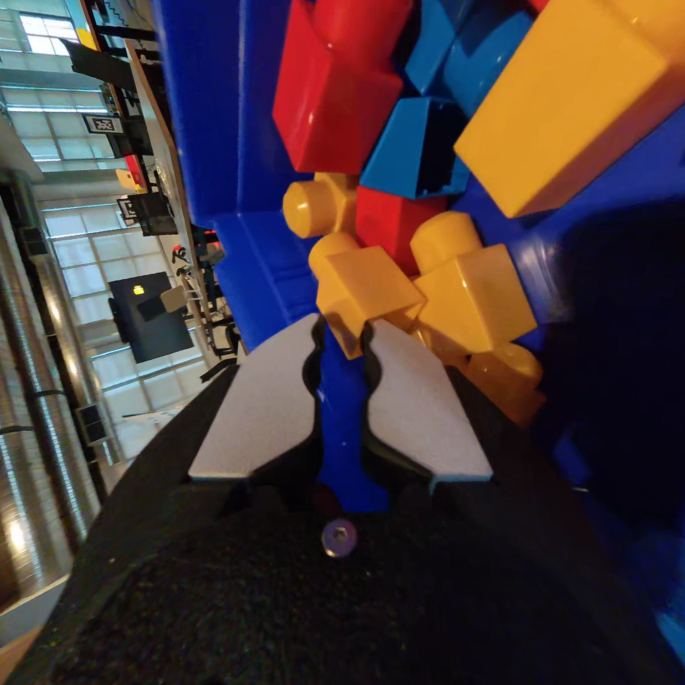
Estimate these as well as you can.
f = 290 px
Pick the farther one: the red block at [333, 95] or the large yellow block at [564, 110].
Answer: red block
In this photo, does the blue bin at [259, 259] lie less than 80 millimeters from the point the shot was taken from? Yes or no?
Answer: no
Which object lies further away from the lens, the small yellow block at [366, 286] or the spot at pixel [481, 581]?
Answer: small yellow block at [366, 286]
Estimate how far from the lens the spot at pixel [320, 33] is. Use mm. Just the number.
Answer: 89
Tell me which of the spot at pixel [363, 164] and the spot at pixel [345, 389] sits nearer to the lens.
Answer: spot at pixel [363, 164]
